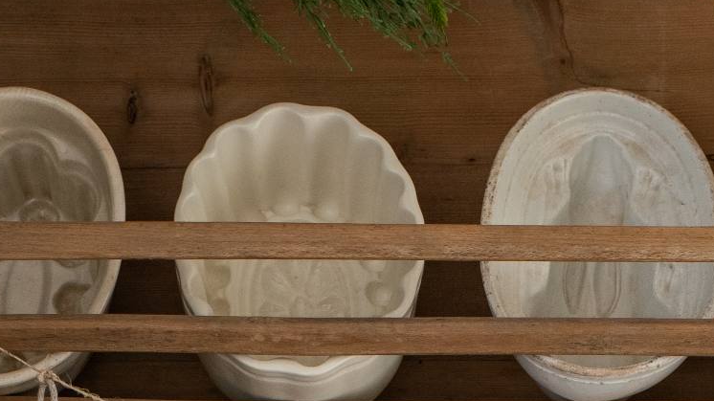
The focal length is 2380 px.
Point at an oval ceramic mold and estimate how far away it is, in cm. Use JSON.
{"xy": [602, 189], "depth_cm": 143.2}
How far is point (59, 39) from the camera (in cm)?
146.3
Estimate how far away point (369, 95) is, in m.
1.46
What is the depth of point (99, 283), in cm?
141.0
